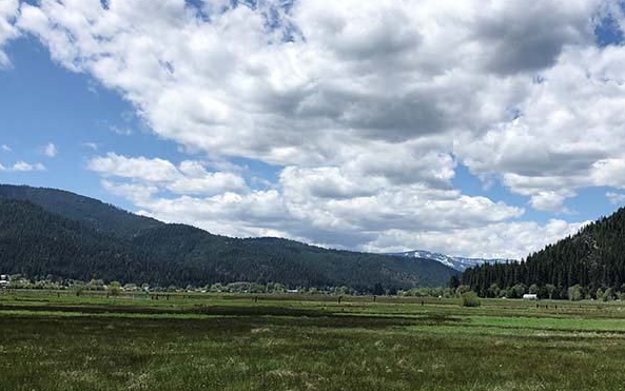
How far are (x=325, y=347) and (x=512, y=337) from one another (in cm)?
2057

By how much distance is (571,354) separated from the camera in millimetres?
33726

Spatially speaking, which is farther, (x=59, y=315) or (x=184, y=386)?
(x=59, y=315)

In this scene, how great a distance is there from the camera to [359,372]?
25122 millimetres

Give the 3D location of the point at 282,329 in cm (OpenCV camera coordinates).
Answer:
(-285, 1339, 5243)

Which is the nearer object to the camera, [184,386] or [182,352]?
[184,386]

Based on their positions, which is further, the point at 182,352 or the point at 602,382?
the point at 182,352

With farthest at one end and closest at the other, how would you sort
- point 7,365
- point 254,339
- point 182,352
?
point 254,339 → point 182,352 → point 7,365

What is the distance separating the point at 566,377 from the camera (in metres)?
23.9

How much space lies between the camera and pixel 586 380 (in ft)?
75.9

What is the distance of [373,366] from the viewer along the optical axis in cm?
2720

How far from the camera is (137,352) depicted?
3214 centimetres

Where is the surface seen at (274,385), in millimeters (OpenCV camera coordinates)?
(-1508, 7741, 21453)

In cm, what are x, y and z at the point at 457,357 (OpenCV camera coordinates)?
(882, 988, 3115)

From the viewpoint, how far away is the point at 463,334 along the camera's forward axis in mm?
49960

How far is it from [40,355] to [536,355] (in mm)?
29607

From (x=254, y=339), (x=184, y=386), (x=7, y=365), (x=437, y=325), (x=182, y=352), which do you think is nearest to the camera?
(x=184, y=386)

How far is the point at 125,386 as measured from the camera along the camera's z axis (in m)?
20.9

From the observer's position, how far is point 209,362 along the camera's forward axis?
28.0 m

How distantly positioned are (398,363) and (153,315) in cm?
5607

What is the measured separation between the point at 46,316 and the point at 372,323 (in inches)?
1603

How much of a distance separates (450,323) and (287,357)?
146ft

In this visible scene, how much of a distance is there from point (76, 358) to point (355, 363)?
15.0 meters
